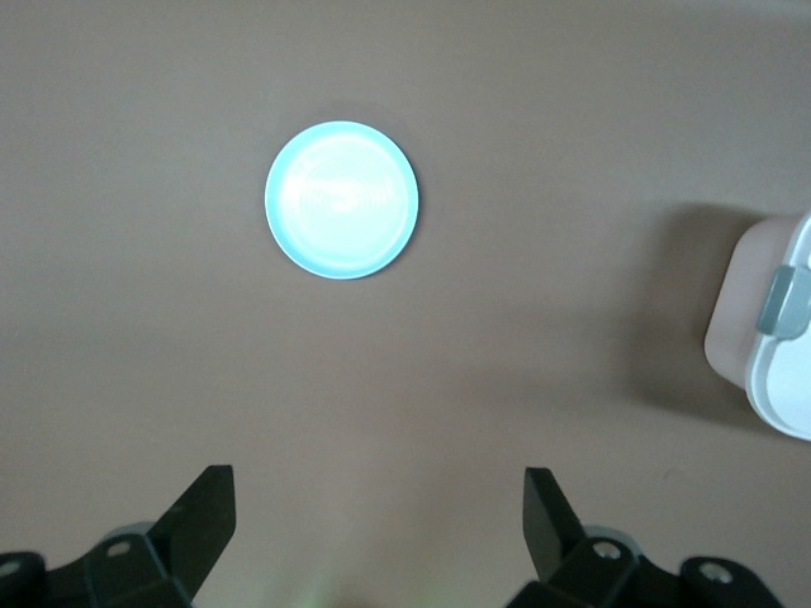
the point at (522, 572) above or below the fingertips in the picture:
below
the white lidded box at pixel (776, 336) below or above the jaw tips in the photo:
above
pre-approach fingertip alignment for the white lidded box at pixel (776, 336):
0.34 m to the right, then 0.01 m up
